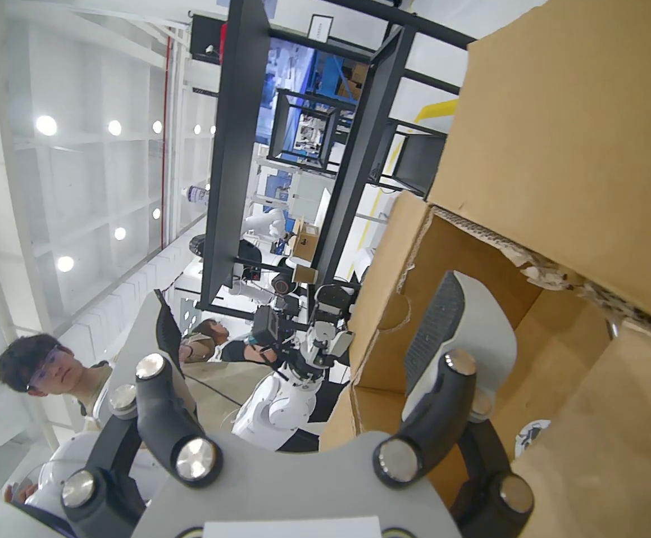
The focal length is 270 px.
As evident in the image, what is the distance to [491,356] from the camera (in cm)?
7.9

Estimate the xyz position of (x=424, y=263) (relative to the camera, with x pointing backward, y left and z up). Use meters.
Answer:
(-0.261, -0.092, 0.003)

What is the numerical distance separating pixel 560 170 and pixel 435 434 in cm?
12.3

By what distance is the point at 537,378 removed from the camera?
0.885 feet

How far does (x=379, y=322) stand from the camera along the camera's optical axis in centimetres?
29.0

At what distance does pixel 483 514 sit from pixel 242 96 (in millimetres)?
767

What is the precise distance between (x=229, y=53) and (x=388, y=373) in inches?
25.07

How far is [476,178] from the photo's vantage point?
0.178 metres

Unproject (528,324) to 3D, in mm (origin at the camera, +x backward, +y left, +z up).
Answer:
(-294, -215, -61)

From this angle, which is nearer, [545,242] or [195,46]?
[545,242]

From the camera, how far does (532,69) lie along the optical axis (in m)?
0.133

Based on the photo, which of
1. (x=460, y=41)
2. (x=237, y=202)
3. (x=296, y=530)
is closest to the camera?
(x=296, y=530)

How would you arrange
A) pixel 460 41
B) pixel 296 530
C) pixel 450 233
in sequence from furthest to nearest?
pixel 460 41, pixel 450 233, pixel 296 530

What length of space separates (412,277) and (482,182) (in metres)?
0.117

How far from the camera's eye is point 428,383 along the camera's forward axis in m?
0.076

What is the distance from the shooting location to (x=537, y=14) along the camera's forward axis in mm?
128

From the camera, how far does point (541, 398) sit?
0.260 metres

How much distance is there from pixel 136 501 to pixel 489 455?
0.092 metres

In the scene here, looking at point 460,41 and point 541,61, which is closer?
point 541,61

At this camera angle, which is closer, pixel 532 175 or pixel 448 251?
pixel 532 175

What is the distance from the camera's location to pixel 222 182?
625 millimetres

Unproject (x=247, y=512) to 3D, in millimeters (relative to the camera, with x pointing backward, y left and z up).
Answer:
(-50, 15, -46)

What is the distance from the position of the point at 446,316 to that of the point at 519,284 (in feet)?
0.808
